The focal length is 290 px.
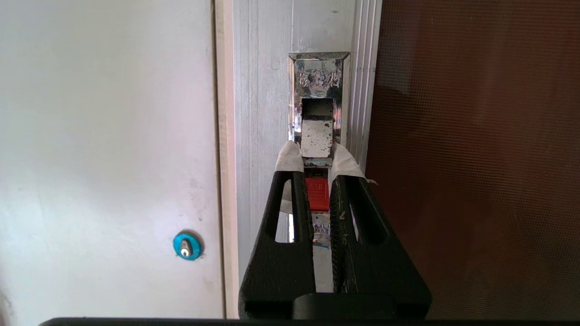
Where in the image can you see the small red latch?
[316, 193]

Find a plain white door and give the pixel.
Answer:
(104,135)

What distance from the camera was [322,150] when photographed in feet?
0.432

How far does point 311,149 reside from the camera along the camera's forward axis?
0.132 meters

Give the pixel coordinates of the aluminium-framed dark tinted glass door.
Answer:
(471, 149)

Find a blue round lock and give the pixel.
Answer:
(186, 245)

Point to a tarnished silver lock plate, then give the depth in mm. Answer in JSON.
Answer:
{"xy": [318, 107], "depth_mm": 137}
